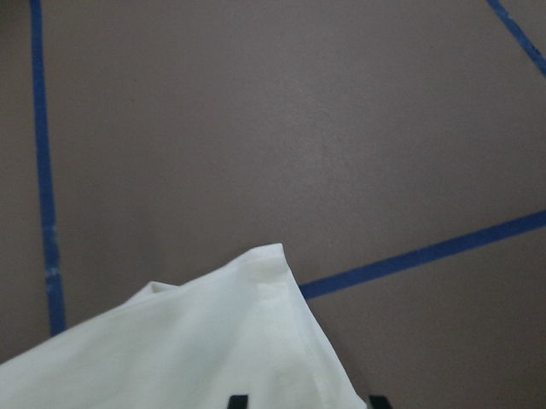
Q: Does the spot at (35, 243) or the spot at (401, 397) sit farther from the camera?
A: the spot at (35, 243)
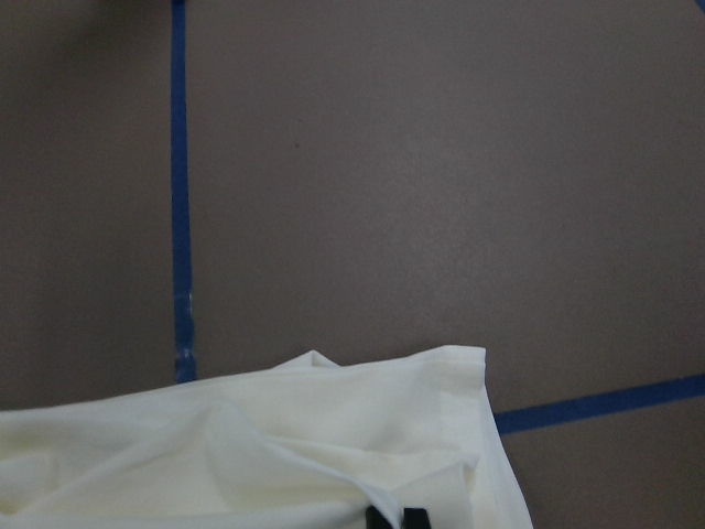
Q: Does the spot at (611, 198) or the spot at (421, 387) sit farther from the camera?
A: the spot at (611, 198)
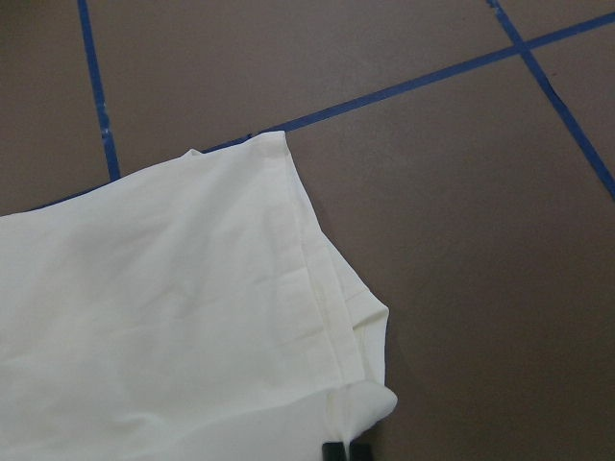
Q: Does the spot at (194, 101) or the spot at (337, 362) sit farther from the camera?
A: the spot at (194, 101)
